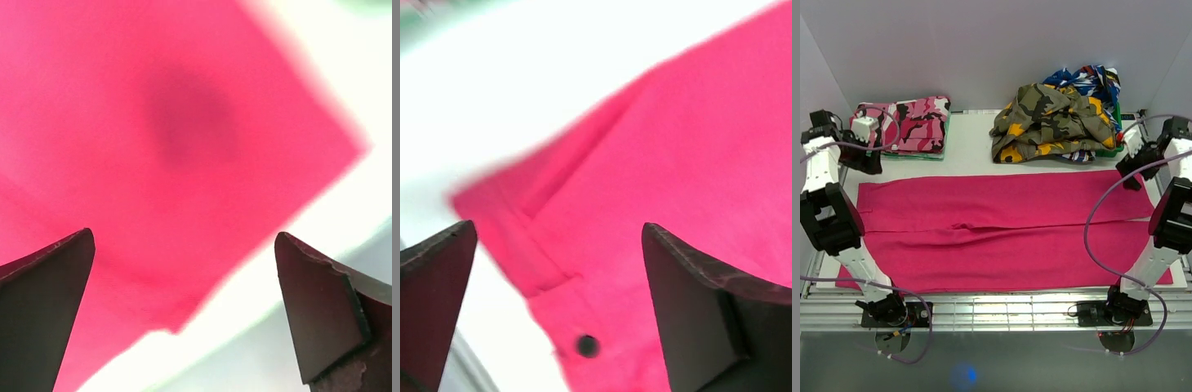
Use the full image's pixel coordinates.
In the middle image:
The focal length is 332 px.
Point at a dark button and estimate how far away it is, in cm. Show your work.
Position in the image: (589, 346)
Endpoints: (576, 346), (598, 346)
Span in the image = 598 - 576 = 22 px
Actual span ≈ 2.1 cm
Distance = focal length * actual span / span in the image = 332 * 2.1 / 22 = 31.7 cm
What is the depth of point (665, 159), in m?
0.266
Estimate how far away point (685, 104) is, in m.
0.255
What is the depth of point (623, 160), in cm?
26.4
